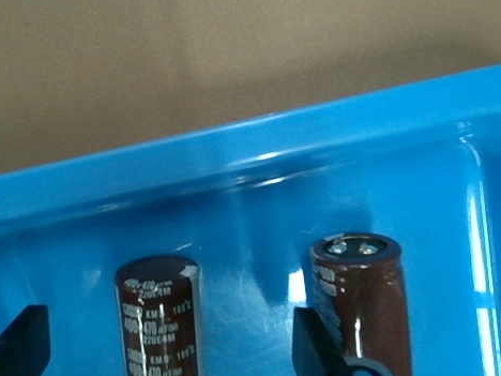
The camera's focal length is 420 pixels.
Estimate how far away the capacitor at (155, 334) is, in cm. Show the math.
Physical size ≈ 2.6 cm
Edges: (122, 338), (199, 330)
Size in pixels = sqrt((199 - 122)^2 + (338 - 330)^2) = 77 px
Depth = focal length * physical size / size in pixels = 420 * 2.6 / 77 = 14.2 cm
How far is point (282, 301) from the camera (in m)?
0.163
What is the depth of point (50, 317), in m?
0.166
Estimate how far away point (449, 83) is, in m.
0.119
